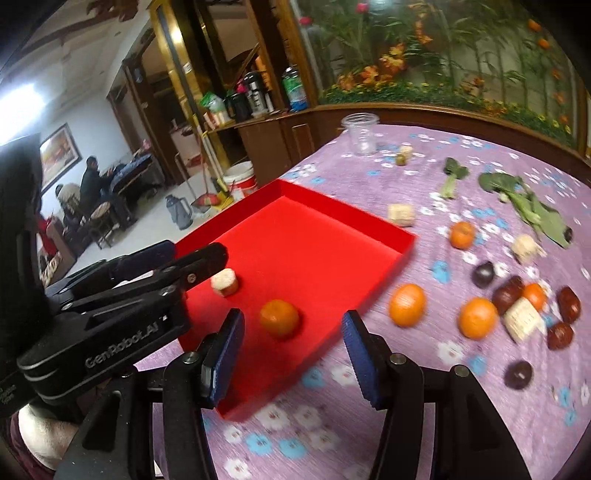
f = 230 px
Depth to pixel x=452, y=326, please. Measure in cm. 15.7 centimetres
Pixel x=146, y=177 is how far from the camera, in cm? 324.8 centimetres
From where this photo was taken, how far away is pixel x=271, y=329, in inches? 7.1 inches
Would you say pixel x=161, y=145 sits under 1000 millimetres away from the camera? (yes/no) no
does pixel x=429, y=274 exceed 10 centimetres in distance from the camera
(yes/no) yes
